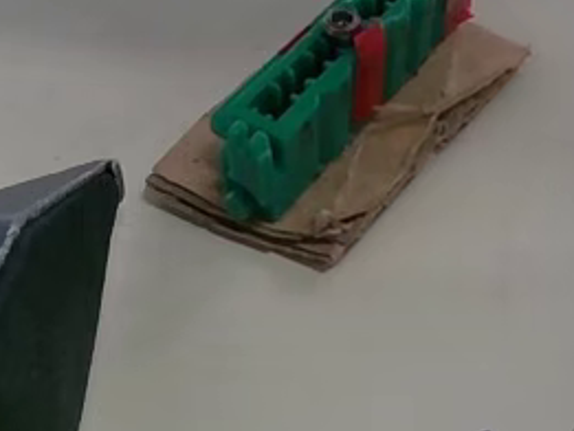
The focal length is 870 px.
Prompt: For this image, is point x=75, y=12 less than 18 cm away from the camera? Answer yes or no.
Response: yes

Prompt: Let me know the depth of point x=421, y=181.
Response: 11.4 cm

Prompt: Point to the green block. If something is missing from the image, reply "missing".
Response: x=341, y=69

